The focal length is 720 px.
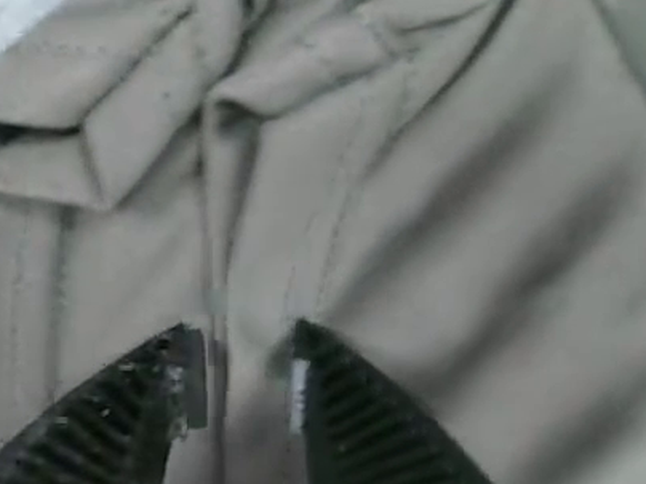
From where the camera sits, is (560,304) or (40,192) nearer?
(40,192)

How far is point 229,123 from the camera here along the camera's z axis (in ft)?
0.342

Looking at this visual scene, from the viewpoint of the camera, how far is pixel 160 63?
98 mm

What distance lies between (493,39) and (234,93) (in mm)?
38

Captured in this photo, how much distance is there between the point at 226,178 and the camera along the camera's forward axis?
10.8 centimetres

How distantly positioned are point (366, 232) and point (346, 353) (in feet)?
0.063

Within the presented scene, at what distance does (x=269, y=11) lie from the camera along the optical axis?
9.9 cm

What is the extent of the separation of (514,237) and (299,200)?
0.120 feet

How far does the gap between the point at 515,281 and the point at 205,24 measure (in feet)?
0.215

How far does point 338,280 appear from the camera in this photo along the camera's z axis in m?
0.117

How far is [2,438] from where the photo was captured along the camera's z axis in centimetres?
12.0

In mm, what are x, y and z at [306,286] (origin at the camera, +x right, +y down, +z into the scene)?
(-3, 7, 116)

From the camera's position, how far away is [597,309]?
5.10 inches

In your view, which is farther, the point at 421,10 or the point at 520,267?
the point at 520,267

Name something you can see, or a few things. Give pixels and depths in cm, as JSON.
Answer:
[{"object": "olive shirt", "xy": [469, 232], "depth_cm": 11.9}]

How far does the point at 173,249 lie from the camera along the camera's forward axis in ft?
0.363

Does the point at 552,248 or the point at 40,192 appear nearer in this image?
the point at 40,192

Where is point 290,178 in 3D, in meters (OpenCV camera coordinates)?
(-0.005, -0.010, 0.108)
